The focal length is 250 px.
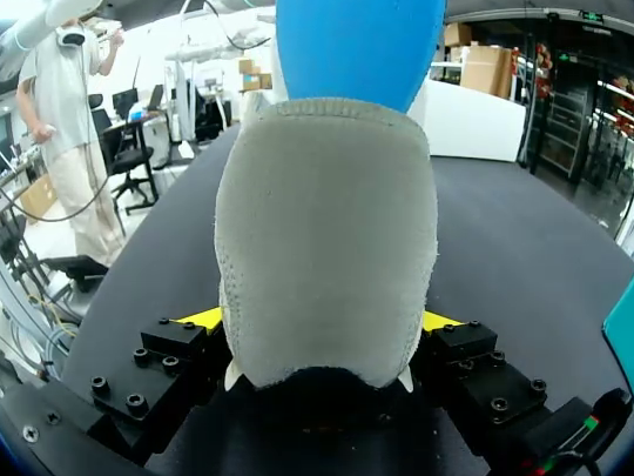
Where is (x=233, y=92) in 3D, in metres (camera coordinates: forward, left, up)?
(3.583, 1.469, 2.486)

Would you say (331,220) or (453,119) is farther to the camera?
(453,119)

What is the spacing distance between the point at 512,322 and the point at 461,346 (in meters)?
0.11

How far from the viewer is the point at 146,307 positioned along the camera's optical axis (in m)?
0.14

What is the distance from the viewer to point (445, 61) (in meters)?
3.51

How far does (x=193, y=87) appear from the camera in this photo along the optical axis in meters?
1.65

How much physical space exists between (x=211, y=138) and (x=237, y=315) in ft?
8.40

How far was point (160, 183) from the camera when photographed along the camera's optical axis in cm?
164.0

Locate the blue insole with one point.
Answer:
(361, 13)

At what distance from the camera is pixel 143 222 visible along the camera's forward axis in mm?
223

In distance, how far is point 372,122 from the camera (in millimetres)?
51

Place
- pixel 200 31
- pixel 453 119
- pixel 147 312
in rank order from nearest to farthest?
pixel 147 312 → pixel 453 119 → pixel 200 31

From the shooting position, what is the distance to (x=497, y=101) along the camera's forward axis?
34.9 cm

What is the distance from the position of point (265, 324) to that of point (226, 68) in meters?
4.71

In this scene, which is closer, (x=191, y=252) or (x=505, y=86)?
(x=191, y=252)

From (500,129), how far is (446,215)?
36.2cm

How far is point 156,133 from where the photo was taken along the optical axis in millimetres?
1970

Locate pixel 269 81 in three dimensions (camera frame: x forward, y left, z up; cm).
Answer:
(350.5, 80.8, 258.8)
